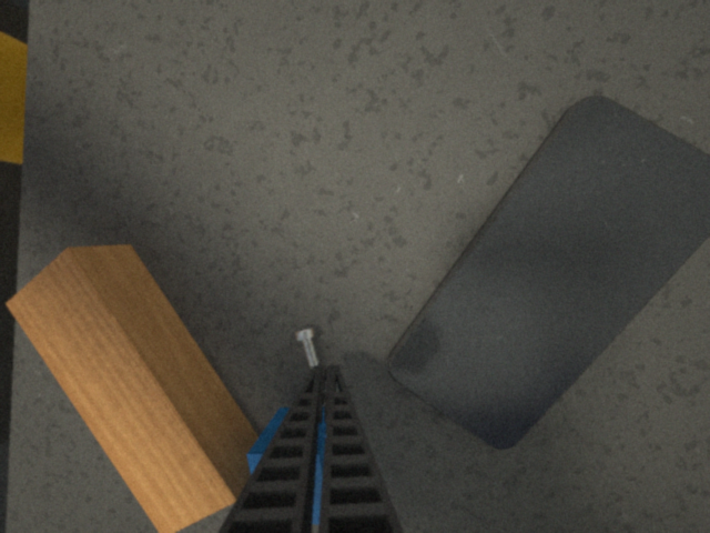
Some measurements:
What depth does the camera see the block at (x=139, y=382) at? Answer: The camera is 13.4 cm from the block at (x=139, y=382).
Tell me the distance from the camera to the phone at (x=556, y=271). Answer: Around 12.0 cm.
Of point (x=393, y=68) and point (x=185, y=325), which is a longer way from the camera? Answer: That would be point (x=185, y=325).
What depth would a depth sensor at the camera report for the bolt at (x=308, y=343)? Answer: Depth: 14.3 cm.
